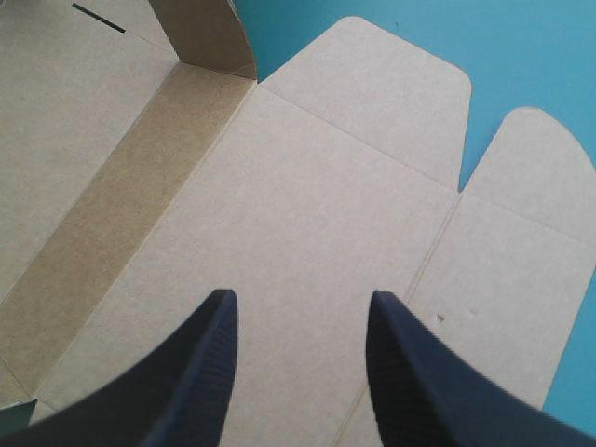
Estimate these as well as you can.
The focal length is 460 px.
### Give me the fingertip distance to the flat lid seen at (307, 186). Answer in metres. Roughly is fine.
approximately 0.25 metres

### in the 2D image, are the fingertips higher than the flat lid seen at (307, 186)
no

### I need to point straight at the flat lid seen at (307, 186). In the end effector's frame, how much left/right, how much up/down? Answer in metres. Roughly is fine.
0.01 metres to the right, then 0.05 metres down

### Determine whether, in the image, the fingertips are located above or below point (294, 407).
above

